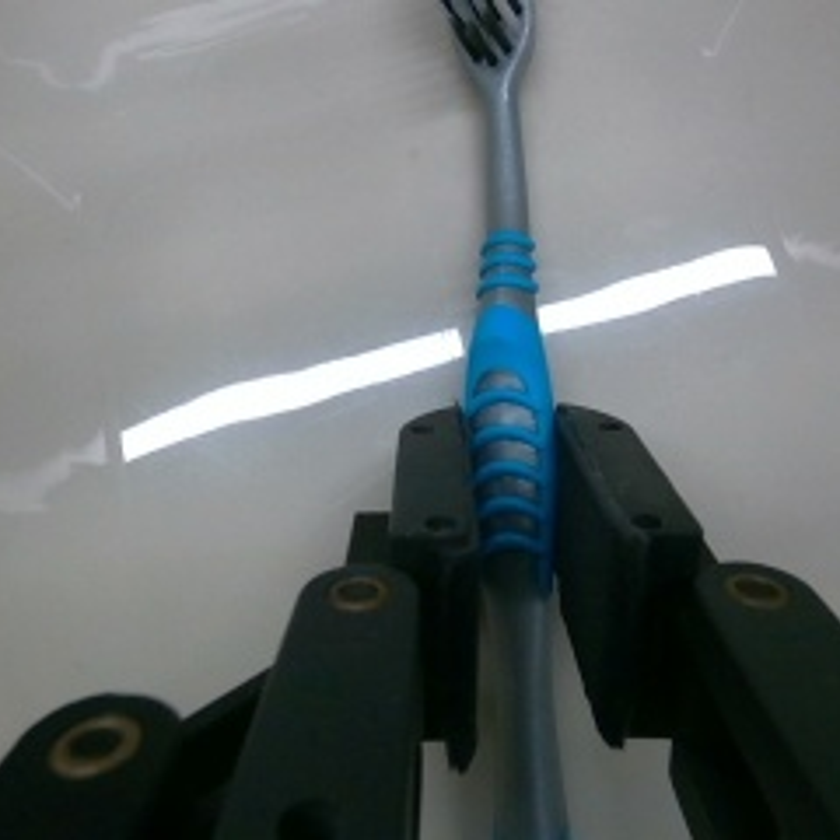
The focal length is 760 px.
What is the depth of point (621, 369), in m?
0.117
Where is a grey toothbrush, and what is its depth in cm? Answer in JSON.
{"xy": [505, 386], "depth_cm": 9.2}
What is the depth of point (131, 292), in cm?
12.1
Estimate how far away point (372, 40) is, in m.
0.124
